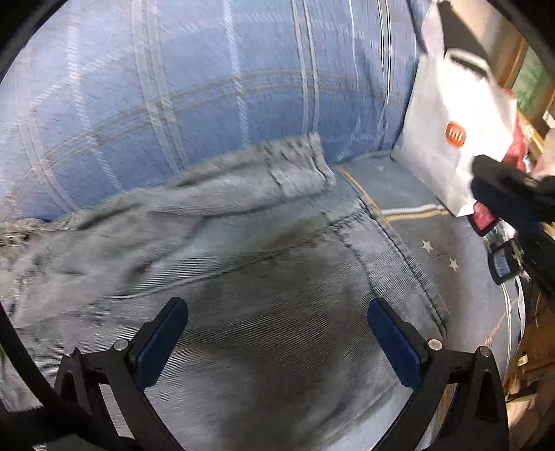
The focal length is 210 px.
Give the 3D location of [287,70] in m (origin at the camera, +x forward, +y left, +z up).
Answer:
(0.177, -0.012, 0.180)

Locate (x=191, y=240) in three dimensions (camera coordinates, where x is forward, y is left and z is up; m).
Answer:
(0.182, 0.076, -0.002)

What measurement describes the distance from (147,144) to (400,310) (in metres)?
0.293

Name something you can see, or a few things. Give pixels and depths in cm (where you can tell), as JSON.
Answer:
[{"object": "blue plaid back cushion", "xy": [208, 86], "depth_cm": 16.3}, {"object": "frayed hem", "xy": [302, 162], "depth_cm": 23.0}, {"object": "orange logo", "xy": [454, 138]}]

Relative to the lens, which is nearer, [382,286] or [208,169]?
[382,286]

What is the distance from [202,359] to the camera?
129 mm

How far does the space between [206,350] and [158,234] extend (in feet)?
0.375

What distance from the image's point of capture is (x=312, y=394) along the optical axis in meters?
0.123

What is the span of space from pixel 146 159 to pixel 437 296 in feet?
1.110

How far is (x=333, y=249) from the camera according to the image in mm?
186

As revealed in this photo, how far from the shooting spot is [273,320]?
150mm

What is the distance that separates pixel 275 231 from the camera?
7.63 inches

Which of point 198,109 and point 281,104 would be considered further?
point 281,104

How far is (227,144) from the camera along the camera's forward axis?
0.218m

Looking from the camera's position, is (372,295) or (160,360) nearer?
(160,360)

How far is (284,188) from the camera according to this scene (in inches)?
8.53

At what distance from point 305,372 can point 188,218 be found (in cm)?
16.9

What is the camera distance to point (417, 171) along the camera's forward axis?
0.920 feet
